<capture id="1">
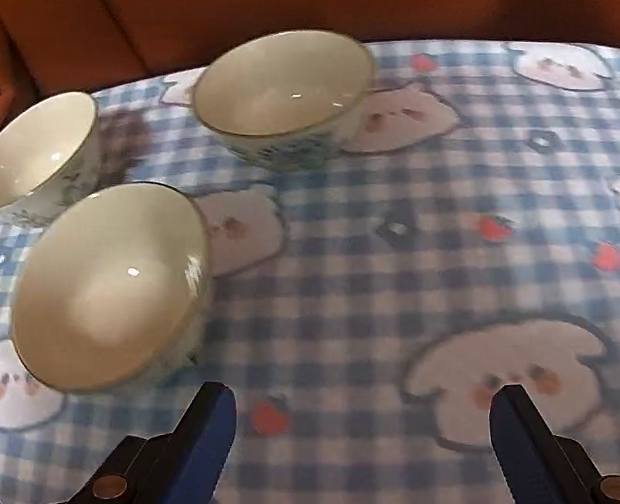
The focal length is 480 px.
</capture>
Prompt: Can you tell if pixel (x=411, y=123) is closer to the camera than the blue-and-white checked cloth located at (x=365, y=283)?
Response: no

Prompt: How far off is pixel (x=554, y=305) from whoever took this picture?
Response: 26.0 cm

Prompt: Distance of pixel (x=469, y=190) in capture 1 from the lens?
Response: 31.9 cm

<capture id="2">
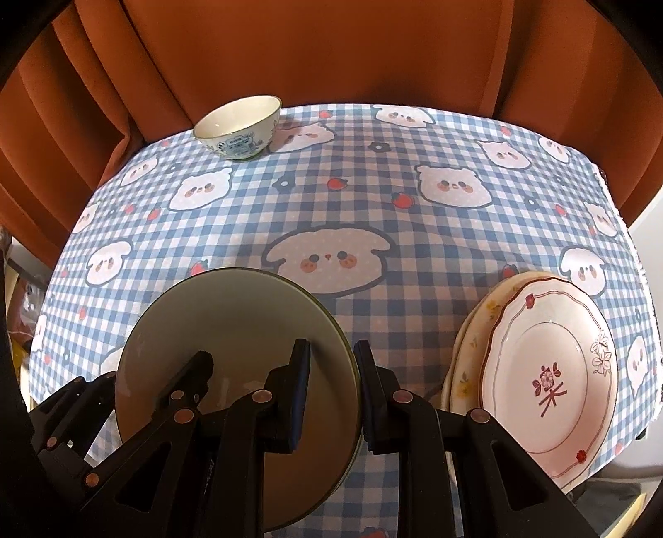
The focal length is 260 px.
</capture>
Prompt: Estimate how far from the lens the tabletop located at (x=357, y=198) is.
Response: 27.3 cm

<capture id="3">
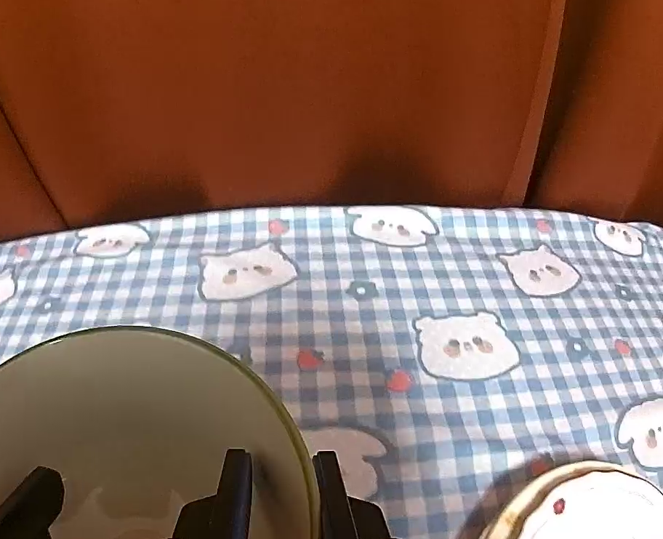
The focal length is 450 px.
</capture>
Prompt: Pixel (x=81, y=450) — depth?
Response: 12.5 cm

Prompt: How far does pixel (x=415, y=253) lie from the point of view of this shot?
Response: 50.1 cm

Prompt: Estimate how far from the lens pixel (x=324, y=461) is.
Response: 10.2 cm

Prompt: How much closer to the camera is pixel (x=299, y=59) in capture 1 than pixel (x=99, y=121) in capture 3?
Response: 8.8 cm

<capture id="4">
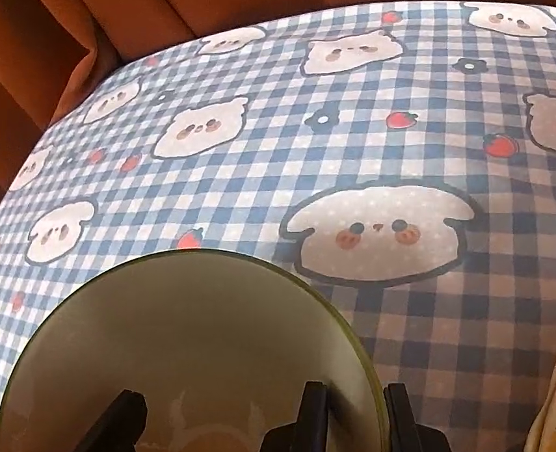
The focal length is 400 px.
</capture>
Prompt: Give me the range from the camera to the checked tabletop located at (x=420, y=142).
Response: 27.5 cm

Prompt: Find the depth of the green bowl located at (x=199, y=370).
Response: 14.8 cm

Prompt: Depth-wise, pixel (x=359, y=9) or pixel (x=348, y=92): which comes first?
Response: pixel (x=348, y=92)

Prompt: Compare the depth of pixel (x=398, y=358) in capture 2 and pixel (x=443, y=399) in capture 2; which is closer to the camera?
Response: pixel (x=443, y=399) in capture 2

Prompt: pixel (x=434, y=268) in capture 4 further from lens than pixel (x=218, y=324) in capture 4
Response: yes

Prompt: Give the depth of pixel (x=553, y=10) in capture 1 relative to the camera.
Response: 37.5 cm

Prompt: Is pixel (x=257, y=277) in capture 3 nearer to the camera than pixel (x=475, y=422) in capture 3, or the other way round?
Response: pixel (x=475, y=422) in capture 3

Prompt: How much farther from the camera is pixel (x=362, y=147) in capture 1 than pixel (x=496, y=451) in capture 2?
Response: 30.9 cm

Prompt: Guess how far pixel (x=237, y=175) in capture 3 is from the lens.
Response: 51.7 cm

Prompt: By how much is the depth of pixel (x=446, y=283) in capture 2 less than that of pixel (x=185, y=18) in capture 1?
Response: 19.5 cm

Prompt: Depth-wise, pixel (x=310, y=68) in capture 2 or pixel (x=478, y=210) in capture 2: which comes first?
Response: pixel (x=478, y=210) in capture 2

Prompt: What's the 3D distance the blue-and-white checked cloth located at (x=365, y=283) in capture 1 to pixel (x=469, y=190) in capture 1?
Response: 10.3 cm

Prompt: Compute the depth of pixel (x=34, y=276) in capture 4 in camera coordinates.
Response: 36.3 cm

